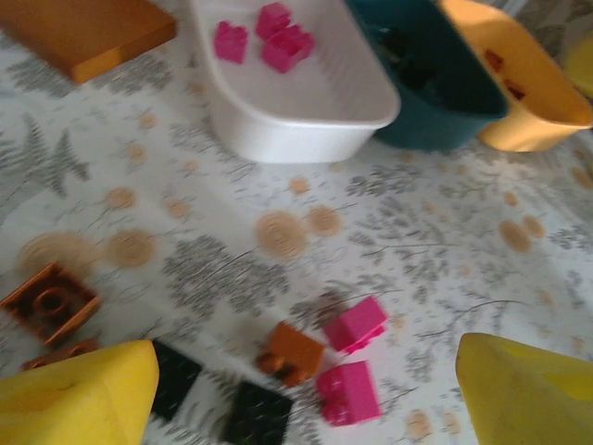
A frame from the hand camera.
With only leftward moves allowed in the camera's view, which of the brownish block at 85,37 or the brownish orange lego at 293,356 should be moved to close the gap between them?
The brownish orange lego

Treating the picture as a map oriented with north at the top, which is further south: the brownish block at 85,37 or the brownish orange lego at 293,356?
The brownish orange lego

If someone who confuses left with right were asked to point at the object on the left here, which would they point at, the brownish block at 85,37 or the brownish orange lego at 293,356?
The brownish orange lego

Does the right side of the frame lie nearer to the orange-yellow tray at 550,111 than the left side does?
Yes

